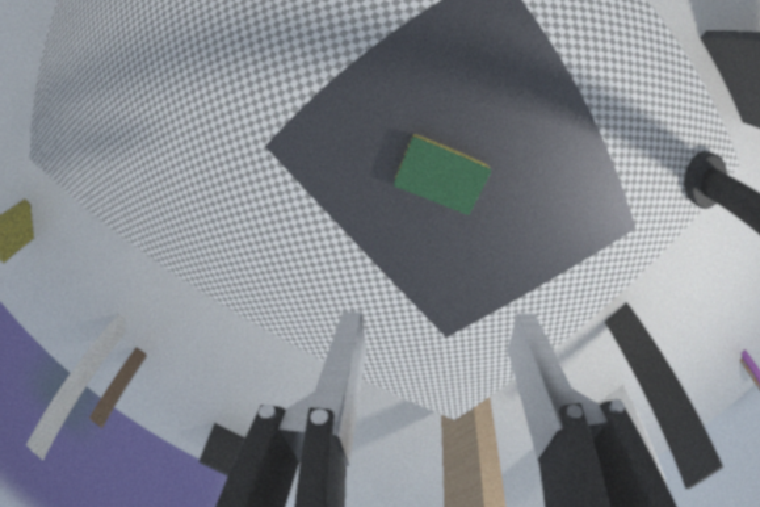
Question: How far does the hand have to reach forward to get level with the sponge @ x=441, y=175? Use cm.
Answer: 26.3

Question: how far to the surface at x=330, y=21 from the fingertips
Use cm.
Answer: 35.6

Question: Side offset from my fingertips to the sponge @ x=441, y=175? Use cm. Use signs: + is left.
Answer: -1.9

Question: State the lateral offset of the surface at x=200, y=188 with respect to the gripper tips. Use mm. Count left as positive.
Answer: 316

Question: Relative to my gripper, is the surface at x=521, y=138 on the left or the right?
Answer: right

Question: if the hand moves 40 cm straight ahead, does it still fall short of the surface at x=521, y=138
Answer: no

